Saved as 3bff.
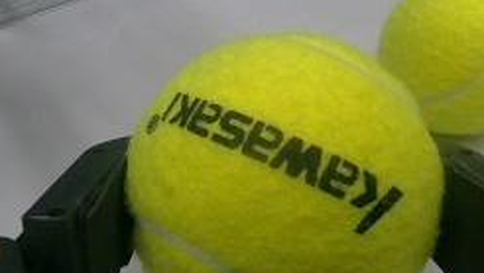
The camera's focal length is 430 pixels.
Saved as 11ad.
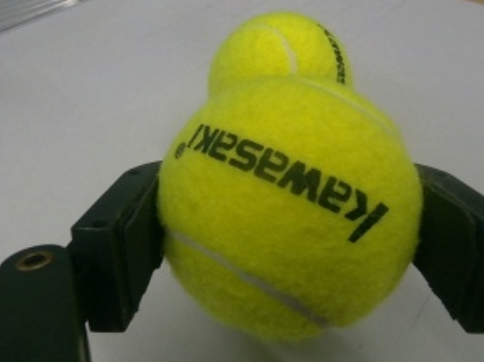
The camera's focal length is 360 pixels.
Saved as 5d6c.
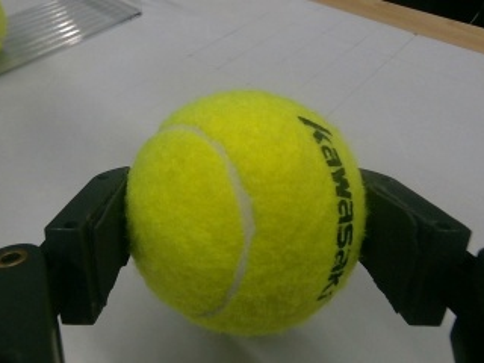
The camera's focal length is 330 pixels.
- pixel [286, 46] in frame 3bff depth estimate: 0.067 m
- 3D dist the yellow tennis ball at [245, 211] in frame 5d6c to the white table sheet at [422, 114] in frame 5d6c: 0.207 m
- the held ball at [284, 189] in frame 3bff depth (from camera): 0.057 m
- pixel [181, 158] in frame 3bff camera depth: 0.061 m
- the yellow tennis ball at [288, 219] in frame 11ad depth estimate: 0.059 m
